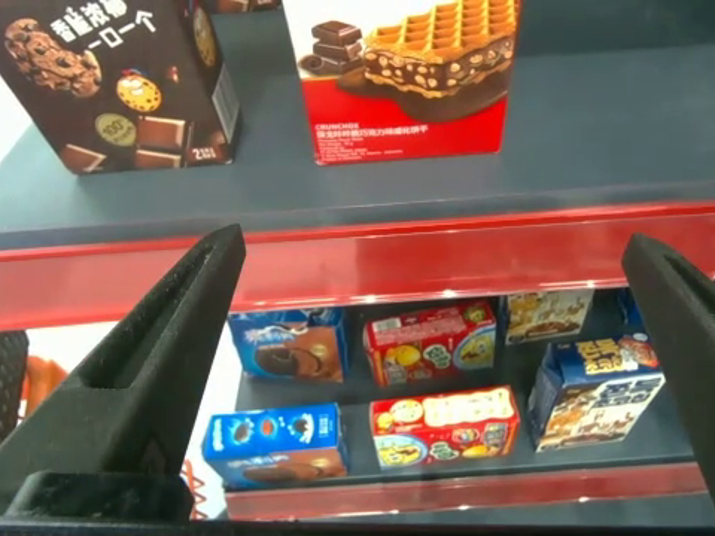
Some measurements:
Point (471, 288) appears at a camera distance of 9.1 inches.
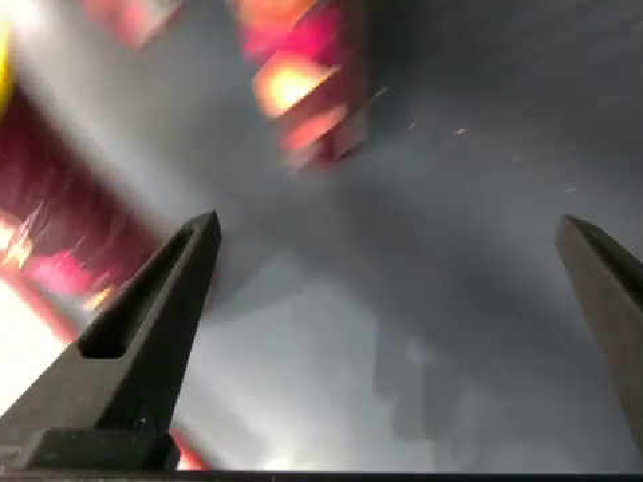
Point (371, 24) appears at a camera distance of 14.5 inches.
